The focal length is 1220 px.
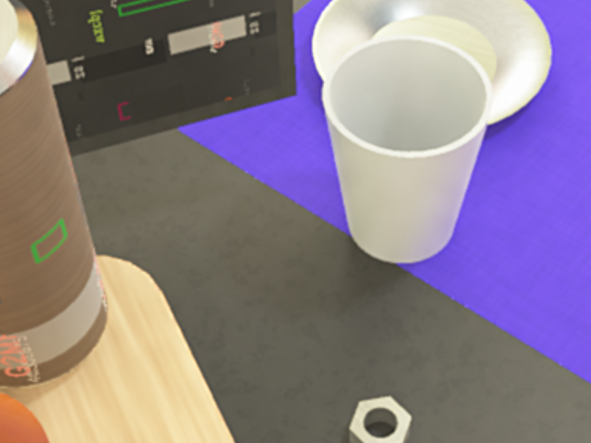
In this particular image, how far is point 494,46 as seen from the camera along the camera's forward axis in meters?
0.749

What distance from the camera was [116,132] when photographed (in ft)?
2.001

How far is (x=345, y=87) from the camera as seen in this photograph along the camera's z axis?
2.034 ft

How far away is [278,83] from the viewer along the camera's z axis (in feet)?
2.040

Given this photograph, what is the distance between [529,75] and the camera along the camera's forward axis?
719 mm

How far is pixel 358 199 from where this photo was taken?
2.027 feet

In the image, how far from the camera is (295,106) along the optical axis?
28.67 inches

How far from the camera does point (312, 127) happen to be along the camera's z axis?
2.352ft

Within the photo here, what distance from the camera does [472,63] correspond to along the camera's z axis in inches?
23.81
